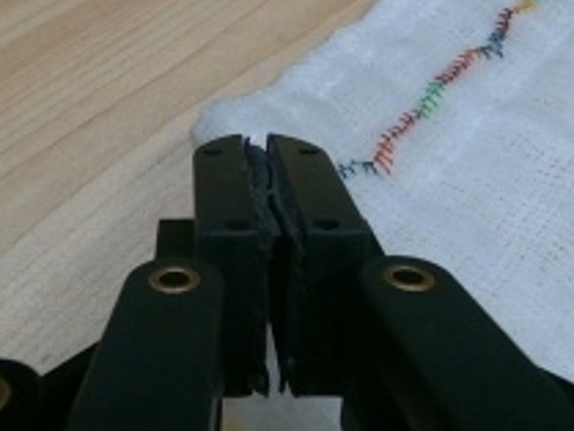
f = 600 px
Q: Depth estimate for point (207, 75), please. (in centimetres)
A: ~15.5cm
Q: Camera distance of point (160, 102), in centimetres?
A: ~14.9cm
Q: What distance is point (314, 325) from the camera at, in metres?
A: ~0.085m
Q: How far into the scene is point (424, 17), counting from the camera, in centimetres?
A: ~17.5cm
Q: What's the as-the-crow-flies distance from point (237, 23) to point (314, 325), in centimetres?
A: ~10.6cm
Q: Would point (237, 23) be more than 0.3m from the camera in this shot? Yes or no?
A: no
